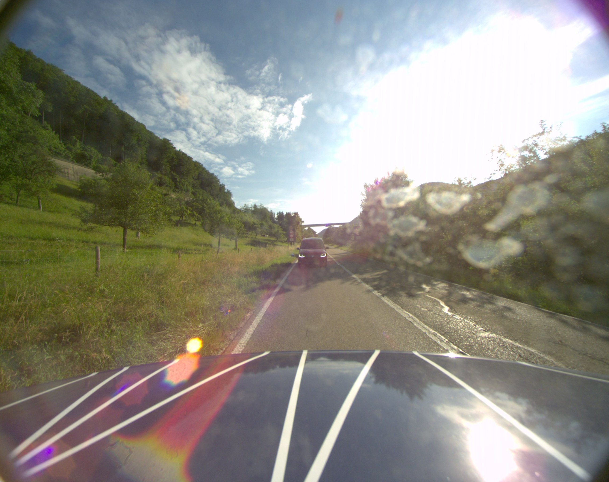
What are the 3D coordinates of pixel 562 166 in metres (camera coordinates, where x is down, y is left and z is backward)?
(-3.40, -11.34, -9.43)

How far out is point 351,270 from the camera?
39.4 ft

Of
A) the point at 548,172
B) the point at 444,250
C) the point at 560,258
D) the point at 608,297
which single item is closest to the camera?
the point at 608,297

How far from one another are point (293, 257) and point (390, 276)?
11.9 meters

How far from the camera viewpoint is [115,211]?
1227cm

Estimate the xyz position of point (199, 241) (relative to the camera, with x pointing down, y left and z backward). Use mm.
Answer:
(-240, 14990, -30046)

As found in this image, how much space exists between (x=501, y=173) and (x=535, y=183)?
6.31 feet

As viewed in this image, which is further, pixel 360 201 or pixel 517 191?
pixel 360 201

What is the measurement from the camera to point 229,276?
8.34 meters

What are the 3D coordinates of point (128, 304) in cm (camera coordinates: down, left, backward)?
(121, 349, -421)

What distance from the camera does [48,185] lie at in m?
22.8

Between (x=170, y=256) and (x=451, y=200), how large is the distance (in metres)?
19.6

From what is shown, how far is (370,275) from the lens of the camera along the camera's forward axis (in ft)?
32.9

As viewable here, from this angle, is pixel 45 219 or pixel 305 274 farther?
pixel 45 219

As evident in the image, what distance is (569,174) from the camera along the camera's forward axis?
29.8ft

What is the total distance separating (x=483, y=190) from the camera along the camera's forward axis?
43.5 feet

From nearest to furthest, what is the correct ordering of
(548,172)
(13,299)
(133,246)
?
(13,299) < (548,172) < (133,246)

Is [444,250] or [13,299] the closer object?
[13,299]

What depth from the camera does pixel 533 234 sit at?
6329 mm

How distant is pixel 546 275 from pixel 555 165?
25.2 ft

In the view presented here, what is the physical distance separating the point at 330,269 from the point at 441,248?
671cm

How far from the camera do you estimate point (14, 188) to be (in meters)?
22.7

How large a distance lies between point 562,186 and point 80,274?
61.2 feet
